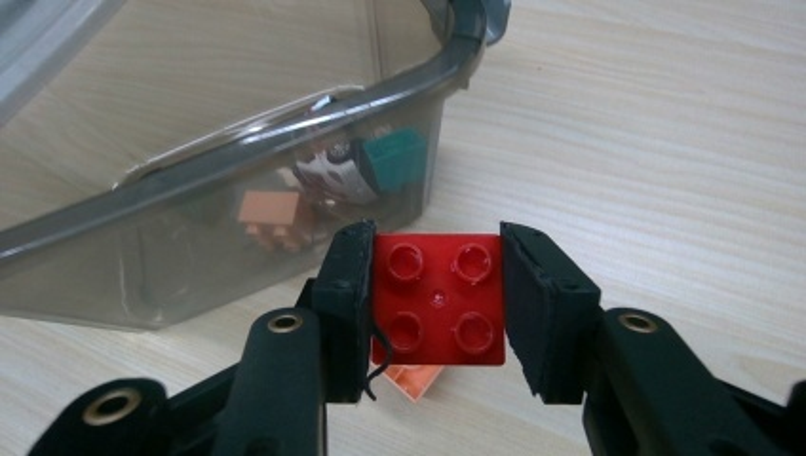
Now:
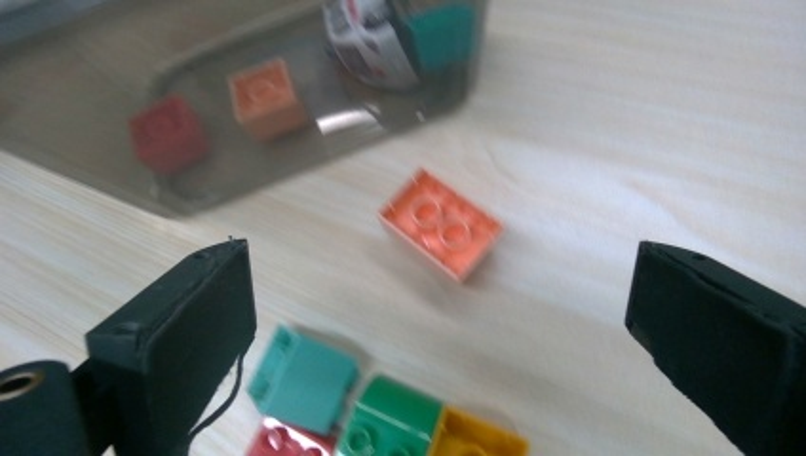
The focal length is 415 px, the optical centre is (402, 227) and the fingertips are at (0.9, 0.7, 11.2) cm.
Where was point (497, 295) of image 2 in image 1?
[452, 405]
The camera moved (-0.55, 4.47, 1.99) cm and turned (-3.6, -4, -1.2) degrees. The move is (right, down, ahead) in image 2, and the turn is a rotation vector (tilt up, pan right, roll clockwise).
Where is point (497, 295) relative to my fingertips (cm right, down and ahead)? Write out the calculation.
Match in image 1: (452, 405)
Lens distortion: small
With the camera's turn undone = (452, 405) rotated by (3.6, 4, 1.2) degrees = (477, 378)
Parallax in y = 378 − 295 = 83 px
Pixels from centre = 378 − 227 = 151 px
Depth = (focal length × move down − pixels from centre × move ahead) ÷ parallax = (415 × 4.47 − 151 × 1.99) ÷ 83 = (1855.05 − 300.49) ÷ 83 = 1554.56 ÷ 83 = 18.7 cm
Right of the camera = (x − centre x) × depth ÷ focal length = (497 − 402) × 18.7 ÷ 415 = 4.3 cm
Down from the camera = (y − centre y) × depth ÷ focal length = (295 − 227) × 18.7 ÷ 415 = 3.1 cm
From the fingertips = (right, down, depth) − fingertips = (4.3, 3.1, 18.7) − (0.9, 0.7, 11.2) = (3.4, 2.4, 7.5) cm
Between the fingers? no
